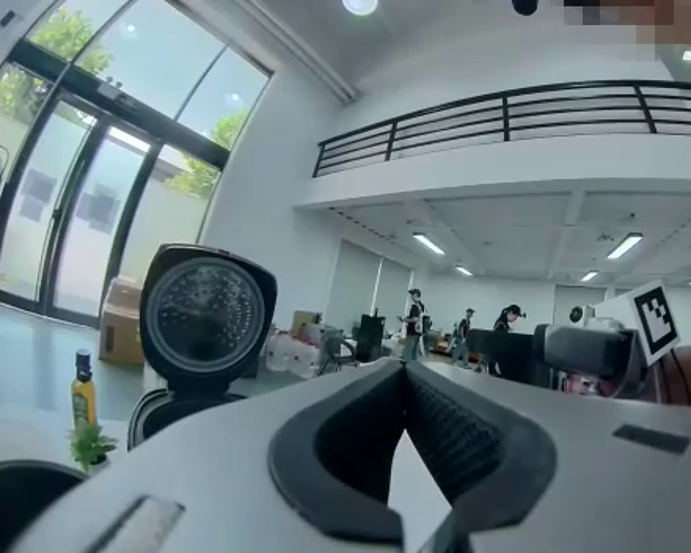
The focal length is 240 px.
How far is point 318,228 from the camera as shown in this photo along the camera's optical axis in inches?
172.12

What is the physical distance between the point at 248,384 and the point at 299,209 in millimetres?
2751

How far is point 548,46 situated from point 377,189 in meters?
3.148

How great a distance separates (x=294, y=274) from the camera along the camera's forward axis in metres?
4.160

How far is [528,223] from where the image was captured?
2782 mm

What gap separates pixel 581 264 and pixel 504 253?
1.766 meters

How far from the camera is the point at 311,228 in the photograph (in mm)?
4289

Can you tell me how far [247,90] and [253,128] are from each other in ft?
2.598

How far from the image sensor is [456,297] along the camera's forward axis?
6846 mm

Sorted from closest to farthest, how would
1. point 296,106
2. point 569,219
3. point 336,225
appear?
point 569,219 < point 296,106 < point 336,225

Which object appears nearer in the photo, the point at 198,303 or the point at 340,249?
the point at 198,303

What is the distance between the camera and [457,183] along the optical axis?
205.7 cm

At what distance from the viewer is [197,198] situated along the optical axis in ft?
10.250

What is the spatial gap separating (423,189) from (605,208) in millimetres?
2283

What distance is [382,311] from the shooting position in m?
6.311

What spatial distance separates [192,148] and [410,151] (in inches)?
119.40

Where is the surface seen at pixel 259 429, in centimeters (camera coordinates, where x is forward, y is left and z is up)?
(9.5, 3.8, -6.5)

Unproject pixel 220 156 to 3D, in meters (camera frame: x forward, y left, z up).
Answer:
(3.155, 1.898, 1.683)

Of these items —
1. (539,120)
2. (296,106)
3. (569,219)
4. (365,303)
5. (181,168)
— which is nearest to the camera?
(539,120)

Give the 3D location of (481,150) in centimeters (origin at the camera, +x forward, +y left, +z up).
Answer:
(189.9, -131.8, 125.8)

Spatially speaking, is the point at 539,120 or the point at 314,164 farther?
the point at 314,164

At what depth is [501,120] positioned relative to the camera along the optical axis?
1.886 meters
